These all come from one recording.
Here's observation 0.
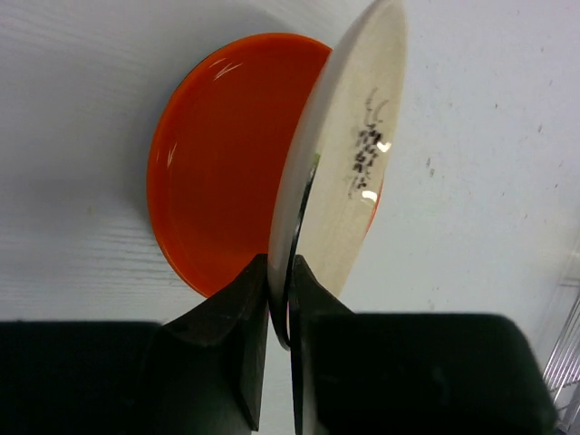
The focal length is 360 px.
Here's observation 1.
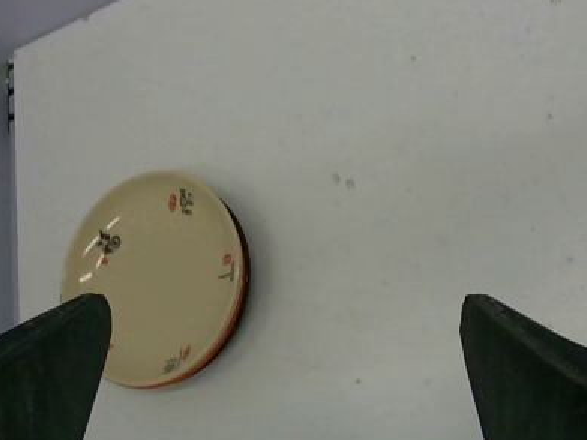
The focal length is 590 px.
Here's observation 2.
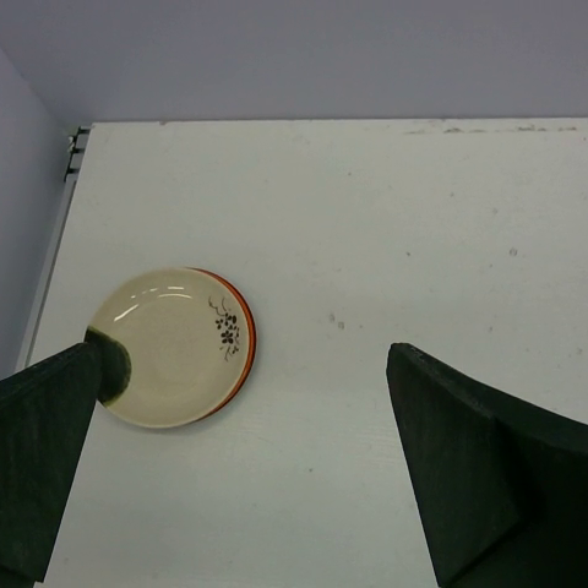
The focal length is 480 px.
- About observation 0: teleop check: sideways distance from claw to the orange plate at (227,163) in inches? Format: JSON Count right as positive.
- {"right_in": -1.1}
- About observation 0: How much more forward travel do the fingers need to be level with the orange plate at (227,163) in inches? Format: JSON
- {"answer_in": 2.3}
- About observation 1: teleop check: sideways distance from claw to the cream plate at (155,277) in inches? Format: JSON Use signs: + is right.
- {"right_in": -4.1}
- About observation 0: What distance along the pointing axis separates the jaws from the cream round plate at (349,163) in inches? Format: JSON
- {"answer_in": 2.6}
